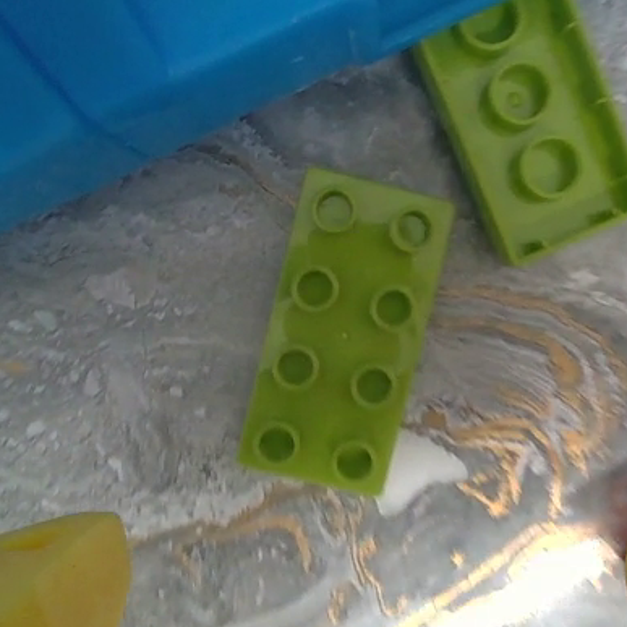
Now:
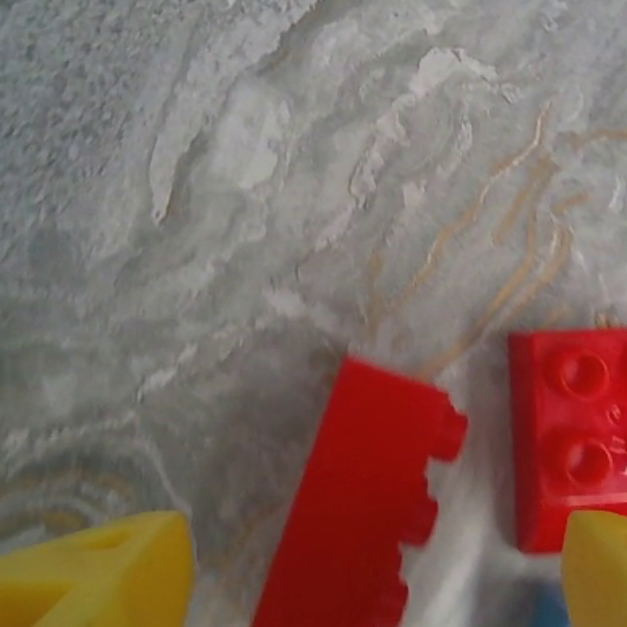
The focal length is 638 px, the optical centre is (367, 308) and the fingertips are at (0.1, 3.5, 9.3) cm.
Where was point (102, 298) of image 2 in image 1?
out of view
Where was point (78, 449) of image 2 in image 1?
[618, 325]
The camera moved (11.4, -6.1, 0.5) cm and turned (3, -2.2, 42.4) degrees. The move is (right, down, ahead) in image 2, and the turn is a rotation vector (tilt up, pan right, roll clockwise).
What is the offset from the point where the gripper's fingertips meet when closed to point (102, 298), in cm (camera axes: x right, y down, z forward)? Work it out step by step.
Same point in image 1: out of view, so can't triangulate
Depth by eye: about 13.7 cm
Right of the camera = (x - centre x) * depth / focal length = (102 - 367) * 13.7 / 638 = -5.7 cm
Down from the camera = (y - centre y) * depth / focal length = (298 - 308) * 13.7 / 638 = -0.2 cm
From the fingertips = (right, down, depth) - fingertips = (-5.7, -0.2, 13.7) - (0.1, 3.5, 9.3) = (-5.8, -3.7, 4.4) cm
Between the fingers? no
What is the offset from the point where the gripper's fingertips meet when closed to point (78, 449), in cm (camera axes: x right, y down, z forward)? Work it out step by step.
Same point in image 1: (618, 325)
Lens distortion: small
Without the rotation = (618, 325) rotated by (-3, 2.2, -42.4) degrees = (600, 172)
Parallax in x = 600 - 78 = 522 px
Pixels from centre = 600 - 367 = 233 px
Depth = (focal length * move right - pixels from centre * move ahead) / parallax = (638 * 11.4 - 233 * 0.5) / 522 = (7273.2 - 116.5) / 522 = 7156.7 / 522 = 13.7 cm
Right of the camera = (x - centre x) * depth / focal length = (78 - 367) * 13.7 / 638 = -6.2 cm
Down from the camera = (y - centre y) * depth / focal length = (449 - 308) * 13.7 / 638 = 3.0 cm
From the fingertips = (right, down, depth) - fingertips = (-6.2, 3.0, 13.7) - (0.1, 3.5, 9.3) = (-6.3, -0.5, 4.4) cm
Between the fingers? no
